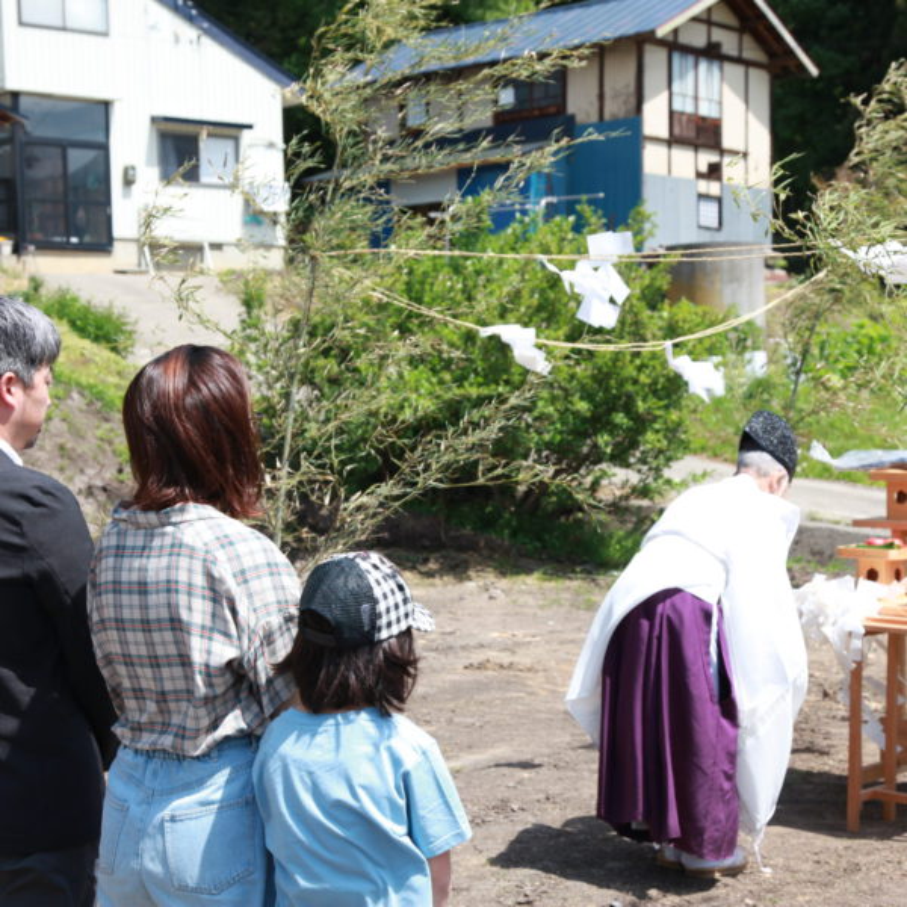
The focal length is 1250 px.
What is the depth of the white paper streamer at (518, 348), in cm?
437.1
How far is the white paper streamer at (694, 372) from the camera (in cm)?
487.5
